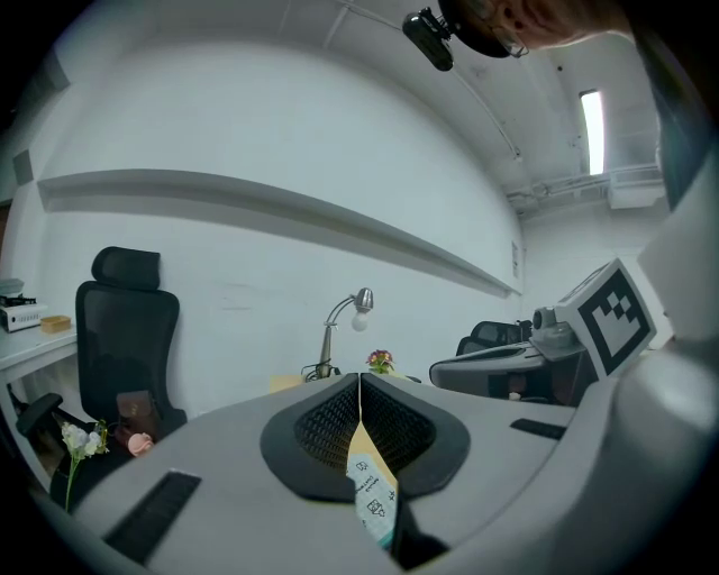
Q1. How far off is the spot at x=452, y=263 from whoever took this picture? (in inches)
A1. 55.1in

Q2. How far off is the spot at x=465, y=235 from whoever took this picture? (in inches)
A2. 50.8in

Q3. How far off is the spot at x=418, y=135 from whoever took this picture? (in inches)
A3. 41.6in

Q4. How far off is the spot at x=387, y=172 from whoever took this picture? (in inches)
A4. 34.7in

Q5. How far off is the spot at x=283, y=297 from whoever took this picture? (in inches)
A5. 30.1in

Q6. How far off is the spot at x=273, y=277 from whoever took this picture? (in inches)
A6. 29.2in

